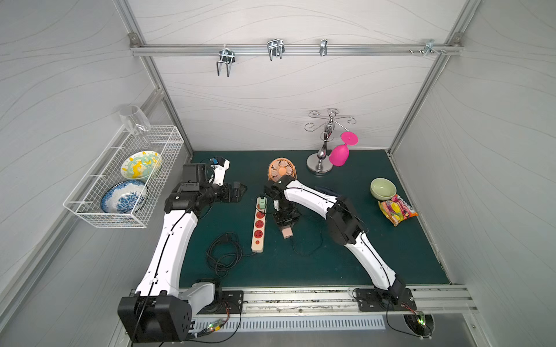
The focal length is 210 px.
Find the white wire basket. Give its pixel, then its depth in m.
(125, 186), 0.642 m
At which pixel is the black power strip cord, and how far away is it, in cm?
(231, 253), 84.0 cm
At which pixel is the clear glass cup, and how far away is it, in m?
(130, 115), 0.648 m
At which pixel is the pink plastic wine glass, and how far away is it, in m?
(339, 155), 0.999 m
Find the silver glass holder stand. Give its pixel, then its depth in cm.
(319, 164), 116.2 cm
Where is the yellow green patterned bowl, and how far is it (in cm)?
(142, 165), 72.4 cm
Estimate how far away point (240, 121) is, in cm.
110.0
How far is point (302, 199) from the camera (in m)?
0.683
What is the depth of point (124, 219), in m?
0.557
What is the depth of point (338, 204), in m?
0.639
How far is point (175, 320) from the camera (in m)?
0.385
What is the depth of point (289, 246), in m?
0.883
